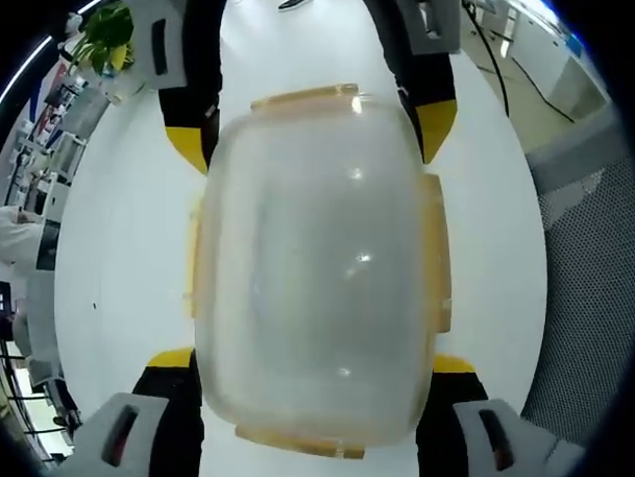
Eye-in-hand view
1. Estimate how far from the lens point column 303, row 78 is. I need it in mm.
206 millimeters
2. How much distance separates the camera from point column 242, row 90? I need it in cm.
22.4 centimeters
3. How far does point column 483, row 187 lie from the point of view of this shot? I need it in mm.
142 millimeters
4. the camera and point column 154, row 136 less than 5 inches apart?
No
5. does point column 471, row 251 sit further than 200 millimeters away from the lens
No
